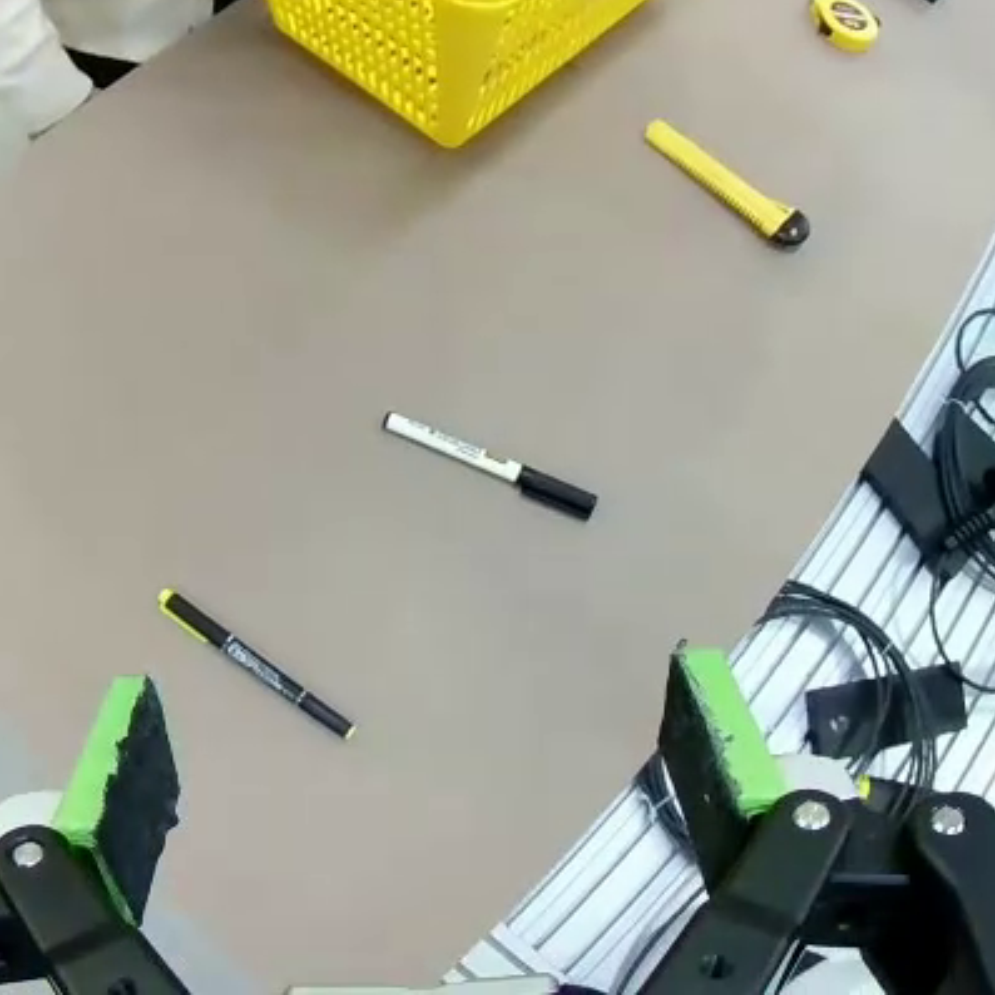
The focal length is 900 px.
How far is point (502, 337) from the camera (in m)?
0.577
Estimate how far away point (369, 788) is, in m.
0.474
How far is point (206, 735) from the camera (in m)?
0.479
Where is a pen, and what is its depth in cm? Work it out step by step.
Location: (174, 605)
Edge pixels: (161, 596), (350, 737)
Apparent size = √((350 − 161)² + (737 − 596)²) = 236 px
True size ≈ 13.3 cm
Depth = focal length × true size ÷ apparent size = 900 × 13.3 ÷ 236 = 50.7 cm
